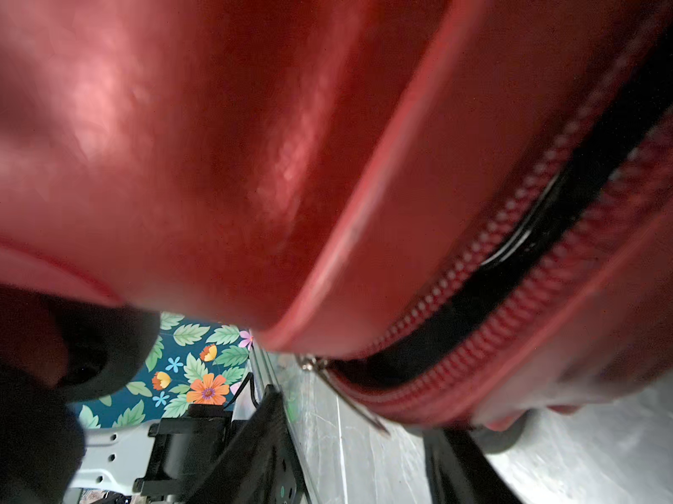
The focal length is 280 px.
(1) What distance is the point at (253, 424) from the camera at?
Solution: 0.076 meters
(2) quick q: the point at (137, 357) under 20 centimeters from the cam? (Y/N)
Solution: Y
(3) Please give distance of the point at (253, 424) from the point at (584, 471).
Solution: 0.140 meters
